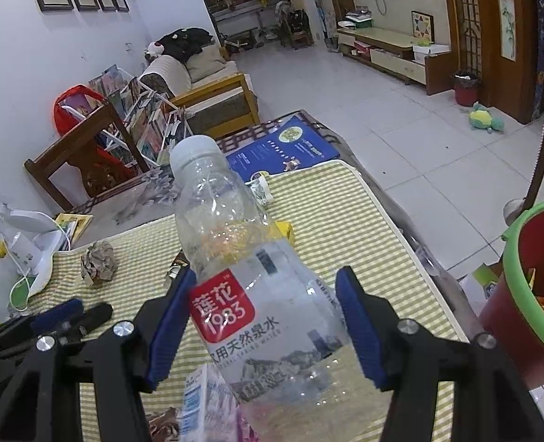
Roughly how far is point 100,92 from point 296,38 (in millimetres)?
3989

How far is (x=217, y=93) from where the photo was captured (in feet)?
6.254

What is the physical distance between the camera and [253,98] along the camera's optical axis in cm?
195.8

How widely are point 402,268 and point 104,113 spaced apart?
3.483ft

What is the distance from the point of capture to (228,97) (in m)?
1.915

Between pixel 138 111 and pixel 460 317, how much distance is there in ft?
5.220

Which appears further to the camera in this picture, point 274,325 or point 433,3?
point 433,3

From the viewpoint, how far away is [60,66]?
0.939 m

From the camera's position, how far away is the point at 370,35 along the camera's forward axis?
2.574m

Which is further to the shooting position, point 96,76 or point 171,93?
point 171,93

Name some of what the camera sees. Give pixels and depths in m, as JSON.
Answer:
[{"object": "red label", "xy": [225, 309], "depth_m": 0.099}]

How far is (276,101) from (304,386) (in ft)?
9.577

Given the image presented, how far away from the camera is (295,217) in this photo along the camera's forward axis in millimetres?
453

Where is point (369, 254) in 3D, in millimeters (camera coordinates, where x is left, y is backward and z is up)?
(-130, -364, -46)

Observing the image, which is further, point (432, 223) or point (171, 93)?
point (171, 93)

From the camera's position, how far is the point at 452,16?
5.001 feet

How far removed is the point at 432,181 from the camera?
1.404 m

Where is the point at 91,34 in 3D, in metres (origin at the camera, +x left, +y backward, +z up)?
(1.195, -1.298, 1.205)
